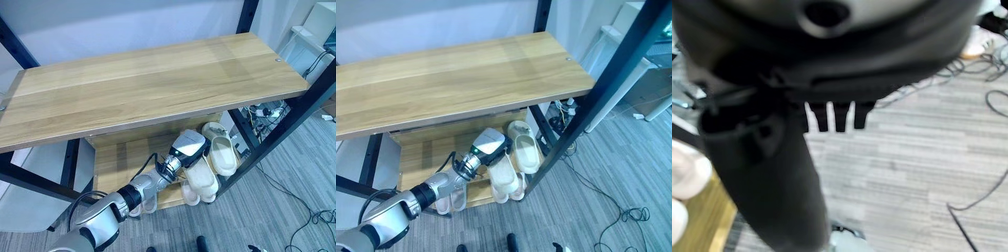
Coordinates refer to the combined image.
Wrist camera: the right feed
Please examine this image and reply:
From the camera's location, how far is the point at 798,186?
78 mm

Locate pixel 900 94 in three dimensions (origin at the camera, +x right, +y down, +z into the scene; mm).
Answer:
(271, -163, 723)

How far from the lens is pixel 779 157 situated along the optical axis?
6.8 centimetres

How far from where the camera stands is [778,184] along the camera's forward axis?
7.2cm

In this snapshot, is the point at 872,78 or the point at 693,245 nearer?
the point at 872,78

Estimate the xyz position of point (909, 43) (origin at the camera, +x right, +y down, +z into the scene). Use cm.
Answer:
(2.1, -2.7, 4.9)

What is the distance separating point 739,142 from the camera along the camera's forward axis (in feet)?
0.201

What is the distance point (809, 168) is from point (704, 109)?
0.174 feet

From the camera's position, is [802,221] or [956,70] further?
[956,70]

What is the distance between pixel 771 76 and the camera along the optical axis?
0.056 m

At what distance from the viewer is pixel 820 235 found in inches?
3.94

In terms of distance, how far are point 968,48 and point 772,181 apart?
1046 mm

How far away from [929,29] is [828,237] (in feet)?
0.415

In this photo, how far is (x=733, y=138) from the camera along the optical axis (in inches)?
2.40

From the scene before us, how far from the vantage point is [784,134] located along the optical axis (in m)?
0.069

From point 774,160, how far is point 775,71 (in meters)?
0.036

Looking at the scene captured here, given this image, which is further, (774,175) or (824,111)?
(824,111)
